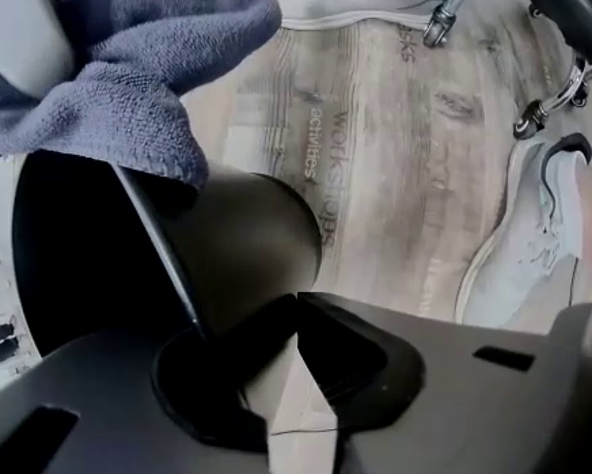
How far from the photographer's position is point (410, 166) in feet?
0.823

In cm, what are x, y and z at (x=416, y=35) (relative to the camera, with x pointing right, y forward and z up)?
(20.2, 20.2, 30.4)

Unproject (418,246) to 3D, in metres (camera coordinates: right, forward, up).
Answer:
(0.170, 0.269, -0.018)

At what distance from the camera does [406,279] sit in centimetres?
28.0

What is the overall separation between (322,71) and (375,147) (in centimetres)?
14.3

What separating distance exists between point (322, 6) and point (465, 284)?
465 mm

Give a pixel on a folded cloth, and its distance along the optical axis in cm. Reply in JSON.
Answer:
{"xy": [118, 64], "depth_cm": 4.3}

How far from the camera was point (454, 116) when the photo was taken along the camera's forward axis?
0.733 ft

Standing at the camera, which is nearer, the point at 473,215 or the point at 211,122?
the point at 473,215

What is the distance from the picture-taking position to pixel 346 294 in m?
0.299

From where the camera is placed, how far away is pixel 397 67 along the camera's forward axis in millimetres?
223

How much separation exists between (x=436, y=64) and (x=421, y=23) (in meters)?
0.072

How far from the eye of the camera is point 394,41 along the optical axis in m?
0.212

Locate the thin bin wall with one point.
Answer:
(156,241)

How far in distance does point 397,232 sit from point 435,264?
2.94 inches

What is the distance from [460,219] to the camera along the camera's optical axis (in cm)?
25.1

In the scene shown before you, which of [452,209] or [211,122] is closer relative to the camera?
[452,209]

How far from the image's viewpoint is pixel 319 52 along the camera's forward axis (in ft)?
0.777
